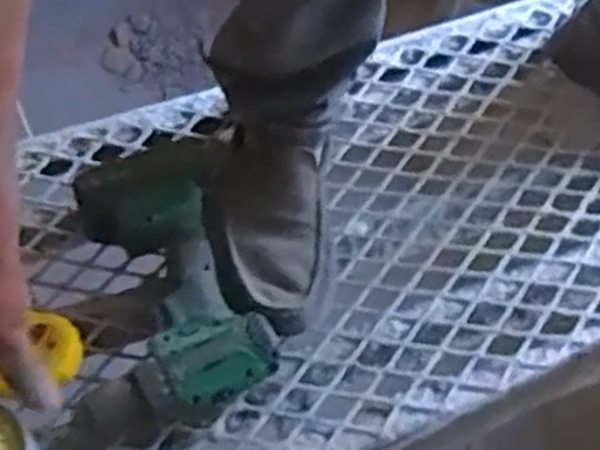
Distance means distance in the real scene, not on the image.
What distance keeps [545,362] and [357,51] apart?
28.9cm

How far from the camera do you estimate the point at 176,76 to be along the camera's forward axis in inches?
88.43

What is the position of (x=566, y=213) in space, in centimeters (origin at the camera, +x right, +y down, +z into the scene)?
(23.8, -1.1, 82.1)

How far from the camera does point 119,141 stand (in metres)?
0.830

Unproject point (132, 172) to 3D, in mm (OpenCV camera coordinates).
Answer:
(-140, -44, 722)

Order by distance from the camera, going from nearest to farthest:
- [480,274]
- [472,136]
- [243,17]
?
[243,17]
[480,274]
[472,136]

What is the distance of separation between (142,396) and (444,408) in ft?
0.776

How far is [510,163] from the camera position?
33.28 inches

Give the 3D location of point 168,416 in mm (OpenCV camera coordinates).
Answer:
(-104, 149, 685)

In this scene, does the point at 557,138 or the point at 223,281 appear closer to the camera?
the point at 223,281

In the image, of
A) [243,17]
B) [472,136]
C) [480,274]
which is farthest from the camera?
[472,136]

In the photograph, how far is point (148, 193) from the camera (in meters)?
0.720

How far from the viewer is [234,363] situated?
66.8 cm

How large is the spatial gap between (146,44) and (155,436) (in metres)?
1.655

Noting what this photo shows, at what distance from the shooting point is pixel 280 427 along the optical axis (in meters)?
0.723

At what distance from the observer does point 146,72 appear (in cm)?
220.5

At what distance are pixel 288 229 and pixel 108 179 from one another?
15.6 centimetres

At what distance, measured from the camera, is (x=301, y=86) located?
2.269ft

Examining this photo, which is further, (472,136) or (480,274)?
(472,136)

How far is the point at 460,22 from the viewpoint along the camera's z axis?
0.937 meters

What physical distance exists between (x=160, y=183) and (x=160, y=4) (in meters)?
1.579

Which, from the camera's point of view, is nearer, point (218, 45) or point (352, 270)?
point (218, 45)

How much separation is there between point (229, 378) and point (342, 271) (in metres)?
0.165
